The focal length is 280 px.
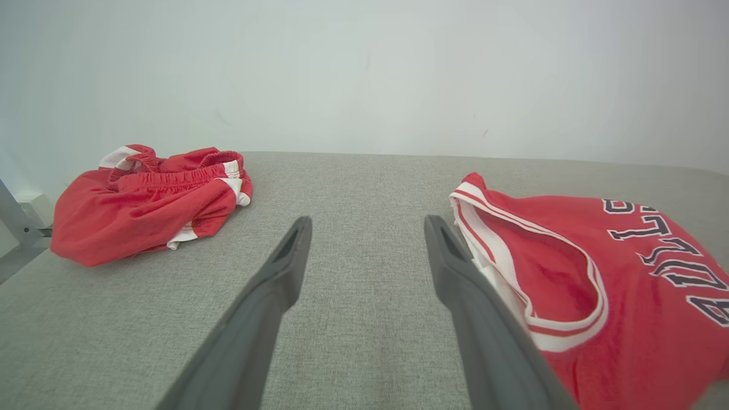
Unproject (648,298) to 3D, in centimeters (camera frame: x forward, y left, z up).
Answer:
(18.5, -20.2, -5.8)

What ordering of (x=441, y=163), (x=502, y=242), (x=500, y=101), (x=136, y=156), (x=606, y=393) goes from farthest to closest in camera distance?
1. (x=500, y=101)
2. (x=441, y=163)
3. (x=136, y=156)
4. (x=502, y=242)
5. (x=606, y=393)

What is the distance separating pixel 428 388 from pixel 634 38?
75.3cm

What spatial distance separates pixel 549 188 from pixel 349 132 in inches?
15.69

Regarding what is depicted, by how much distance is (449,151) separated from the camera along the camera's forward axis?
0.63 meters

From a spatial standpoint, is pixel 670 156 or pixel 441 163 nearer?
pixel 441 163

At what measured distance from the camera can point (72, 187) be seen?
0.28 m

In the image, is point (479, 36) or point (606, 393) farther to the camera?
point (479, 36)

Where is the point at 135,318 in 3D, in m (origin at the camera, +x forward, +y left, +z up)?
(0.197, 0.169, -0.076)

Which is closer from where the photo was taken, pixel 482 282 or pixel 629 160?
pixel 482 282

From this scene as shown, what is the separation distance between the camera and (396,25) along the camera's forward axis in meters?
0.50

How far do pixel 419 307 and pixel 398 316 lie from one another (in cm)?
1.8

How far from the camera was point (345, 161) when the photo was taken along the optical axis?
0.43m

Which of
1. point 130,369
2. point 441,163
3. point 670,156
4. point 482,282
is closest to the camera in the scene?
point 482,282

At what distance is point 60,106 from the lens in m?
0.57

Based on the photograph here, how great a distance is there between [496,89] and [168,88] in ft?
2.23

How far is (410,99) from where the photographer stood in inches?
22.43

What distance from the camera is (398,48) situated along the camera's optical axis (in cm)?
52.3

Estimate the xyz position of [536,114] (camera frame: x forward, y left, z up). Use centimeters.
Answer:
(58.3, -37.1, 22.2)

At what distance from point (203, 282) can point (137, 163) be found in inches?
8.04

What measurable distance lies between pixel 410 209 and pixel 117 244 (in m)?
0.27

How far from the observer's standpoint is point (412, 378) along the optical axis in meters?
0.17

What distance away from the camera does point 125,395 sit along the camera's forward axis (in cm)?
16.0
